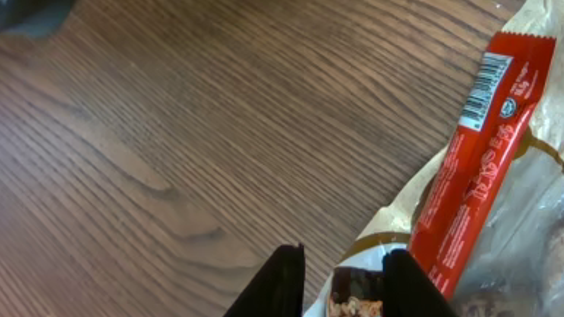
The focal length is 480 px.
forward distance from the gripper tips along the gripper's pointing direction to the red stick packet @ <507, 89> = 9 centimeters
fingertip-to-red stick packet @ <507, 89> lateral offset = Right 6 centimeters
